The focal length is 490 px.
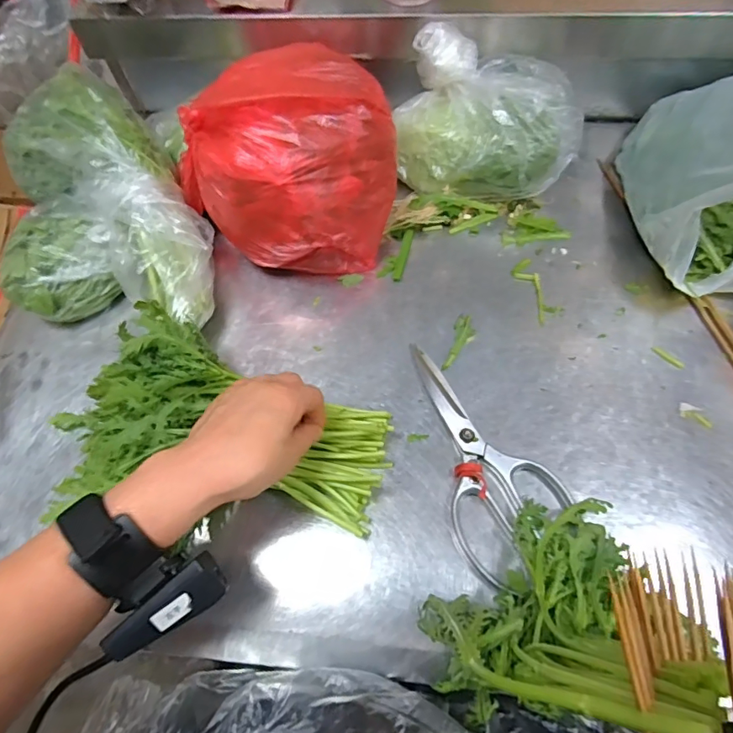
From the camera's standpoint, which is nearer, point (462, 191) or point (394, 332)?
point (394, 332)

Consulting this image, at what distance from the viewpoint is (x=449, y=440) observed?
0.424m

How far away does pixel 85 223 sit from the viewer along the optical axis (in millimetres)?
488

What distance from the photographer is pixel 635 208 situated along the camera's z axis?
1.595ft

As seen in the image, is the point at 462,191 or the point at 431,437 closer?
the point at 431,437

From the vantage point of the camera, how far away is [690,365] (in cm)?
44.2

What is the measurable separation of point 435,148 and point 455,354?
21.8 cm

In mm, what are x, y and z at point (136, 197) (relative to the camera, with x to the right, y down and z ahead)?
(-209, -154, 442)

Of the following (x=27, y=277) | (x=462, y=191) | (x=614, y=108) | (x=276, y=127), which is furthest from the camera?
(x=614, y=108)

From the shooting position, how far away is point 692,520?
380 mm

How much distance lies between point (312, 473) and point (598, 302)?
321 mm

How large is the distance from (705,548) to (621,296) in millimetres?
236

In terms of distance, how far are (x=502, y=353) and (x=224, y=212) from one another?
0.939 ft

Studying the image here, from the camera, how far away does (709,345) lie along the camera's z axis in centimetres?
44.9

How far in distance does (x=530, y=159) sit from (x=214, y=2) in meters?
0.358

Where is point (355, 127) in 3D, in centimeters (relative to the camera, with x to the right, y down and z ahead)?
(-0.9, -21.0, 42.7)

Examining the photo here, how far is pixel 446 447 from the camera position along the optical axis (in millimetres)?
421

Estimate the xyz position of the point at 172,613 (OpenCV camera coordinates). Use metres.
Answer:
(-0.115, 0.146, 0.289)

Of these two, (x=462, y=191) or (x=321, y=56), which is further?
(x=462, y=191)

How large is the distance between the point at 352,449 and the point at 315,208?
0.699ft

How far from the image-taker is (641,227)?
480mm

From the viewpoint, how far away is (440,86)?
483 millimetres

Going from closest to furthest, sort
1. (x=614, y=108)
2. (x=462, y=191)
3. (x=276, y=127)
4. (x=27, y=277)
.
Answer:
(x=276, y=127) → (x=27, y=277) → (x=462, y=191) → (x=614, y=108)
